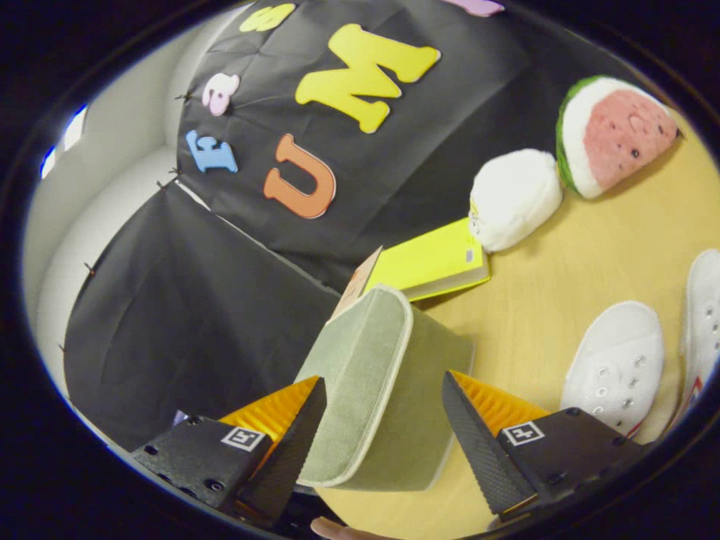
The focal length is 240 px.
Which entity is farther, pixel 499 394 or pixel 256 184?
pixel 256 184

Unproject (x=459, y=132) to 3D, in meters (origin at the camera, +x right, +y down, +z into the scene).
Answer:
(0.222, -0.377, 0.444)

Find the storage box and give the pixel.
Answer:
[376,337]

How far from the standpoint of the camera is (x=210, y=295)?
92.6 cm

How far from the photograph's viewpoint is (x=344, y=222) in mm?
799

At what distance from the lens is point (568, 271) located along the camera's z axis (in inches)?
8.11

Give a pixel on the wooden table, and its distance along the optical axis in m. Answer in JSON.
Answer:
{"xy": [556, 285], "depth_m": 0.212}

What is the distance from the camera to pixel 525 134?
1.194 feet

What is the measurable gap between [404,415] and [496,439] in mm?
152

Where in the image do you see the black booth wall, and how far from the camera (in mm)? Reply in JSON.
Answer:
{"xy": [196, 316], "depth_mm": 878}

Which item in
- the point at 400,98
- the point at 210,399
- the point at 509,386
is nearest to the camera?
the point at 509,386

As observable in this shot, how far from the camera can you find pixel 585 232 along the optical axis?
0.204m

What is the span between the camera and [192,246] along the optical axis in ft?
3.128

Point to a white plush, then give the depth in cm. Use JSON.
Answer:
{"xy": [515, 196], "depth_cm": 25.9}

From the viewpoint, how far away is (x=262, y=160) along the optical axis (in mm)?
730

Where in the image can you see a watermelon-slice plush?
[616,135]

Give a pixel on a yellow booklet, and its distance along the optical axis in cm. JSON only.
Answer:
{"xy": [433, 259], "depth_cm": 42.2}

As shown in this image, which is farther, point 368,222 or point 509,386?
point 368,222

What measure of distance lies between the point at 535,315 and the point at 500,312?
0.058 metres

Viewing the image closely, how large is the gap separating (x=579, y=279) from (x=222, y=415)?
4.123ft

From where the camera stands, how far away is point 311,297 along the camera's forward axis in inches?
40.98

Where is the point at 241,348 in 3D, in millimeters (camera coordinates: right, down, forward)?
(-520, 377, 899)

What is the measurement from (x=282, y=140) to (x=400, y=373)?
0.795 meters
